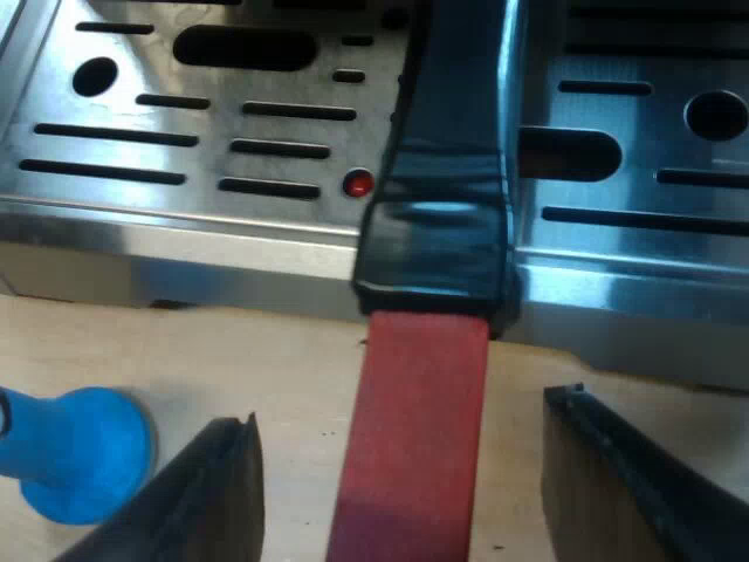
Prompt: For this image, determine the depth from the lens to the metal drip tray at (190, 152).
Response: about 0.255 meters

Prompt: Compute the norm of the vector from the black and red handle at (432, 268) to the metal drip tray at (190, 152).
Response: about 0.168 meters

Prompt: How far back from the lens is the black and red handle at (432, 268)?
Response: about 0.113 meters

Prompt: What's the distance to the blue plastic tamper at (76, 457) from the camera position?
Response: about 0.244 meters

